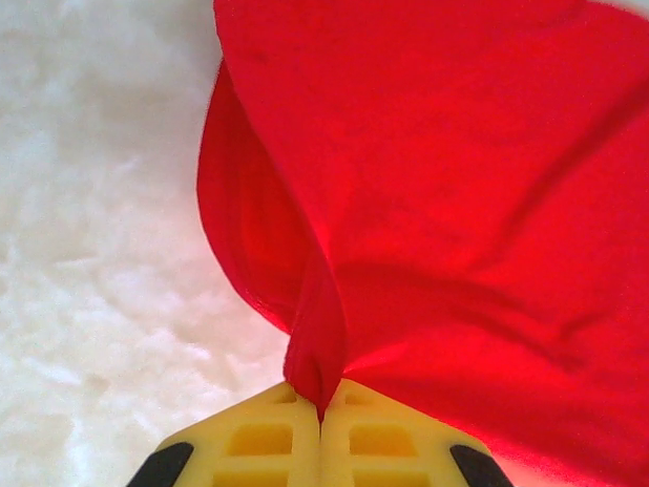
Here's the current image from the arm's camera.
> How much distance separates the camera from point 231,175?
It's roughly 24.4 cm from the lens.
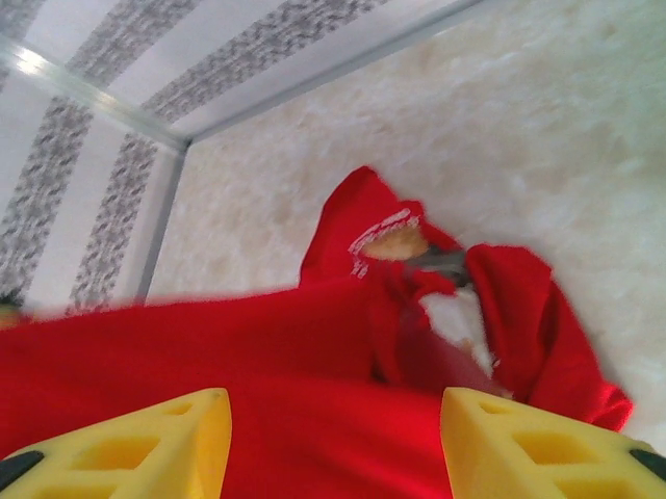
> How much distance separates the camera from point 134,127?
It's roughly 83.3 cm from the lens.
